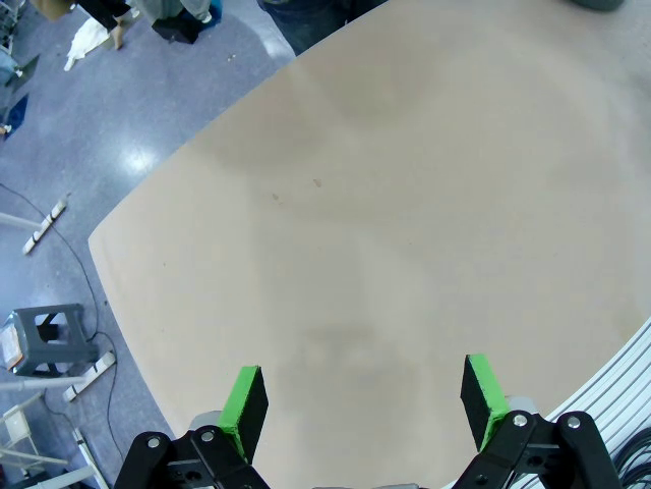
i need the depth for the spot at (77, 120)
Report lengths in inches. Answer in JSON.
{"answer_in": 71.4}

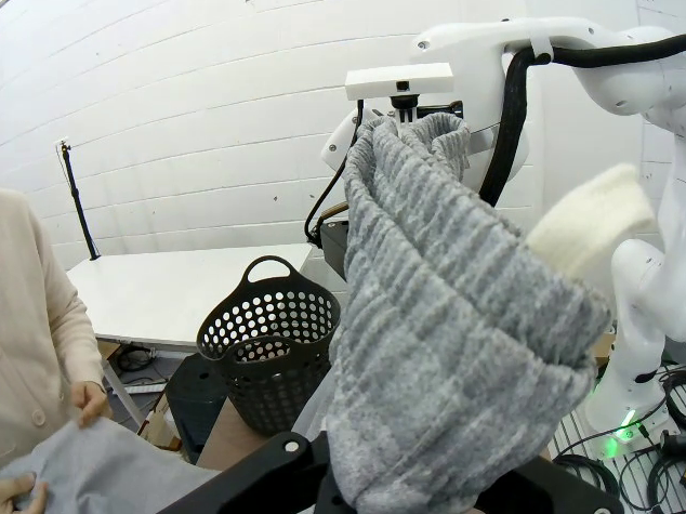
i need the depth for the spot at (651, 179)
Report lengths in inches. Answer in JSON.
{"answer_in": 55.1}

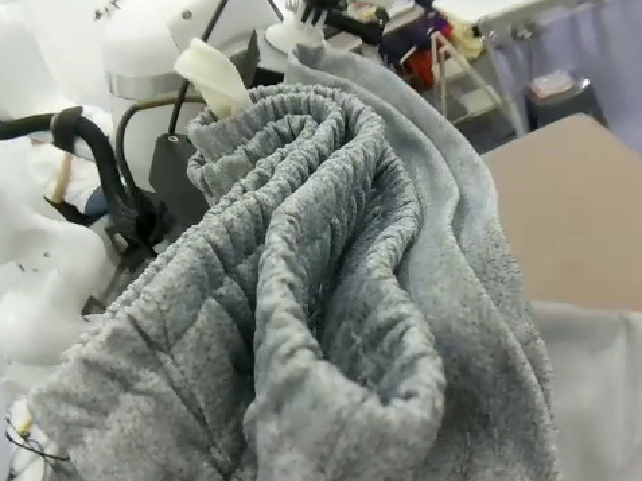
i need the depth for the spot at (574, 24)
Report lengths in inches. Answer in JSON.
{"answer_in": 127.3}

